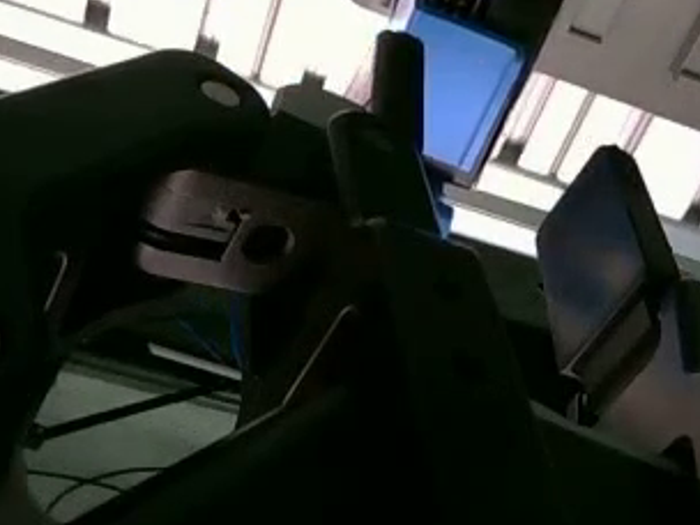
Which is farther out, the spot at pixel <256, 21> or the spot at pixel <634, 210>? Answer in JSON.
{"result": "spot at pixel <256, 21>"}
Which is farther out, the spot at pixel <436, 19> or the spot at pixel <390, 155>? Answer in JSON.
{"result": "spot at pixel <436, 19>"}
Which is farther out, the spot at pixel <671, 206> or the spot at pixel <192, 137>? Answer in JSON.
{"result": "spot at pixel <671, 206>"}
I want to know how far the spot at pixel <477, 42> is from the camera. Give it in mm. Answer in JSON.
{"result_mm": 155}
how far is the spot at pixel <477, 42> from the spot at pixel <256, 21> in real life
Give it in mm. Answer in JSON.
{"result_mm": 185}
What's the spatial distance between the spot at pixel <192, 137> and the spot at pixel <634, 210>, in mm? Answer in JSON.
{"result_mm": 67}
Give me the direct distance from the spot at pixel <671, 206> to the spot at pixel <390, 155>. Give it in mm. Answer in JSON.
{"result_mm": 264}
